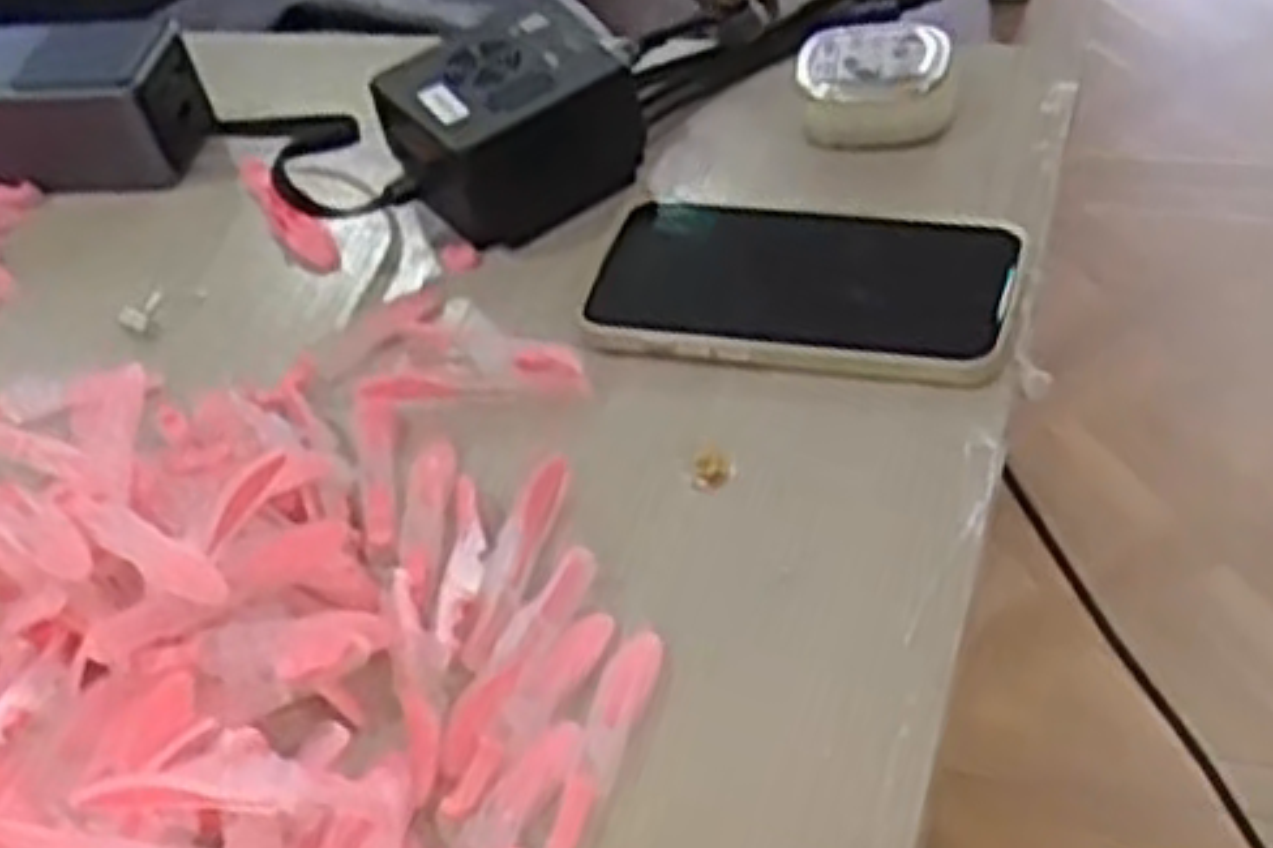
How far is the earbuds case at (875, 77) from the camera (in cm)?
60.6
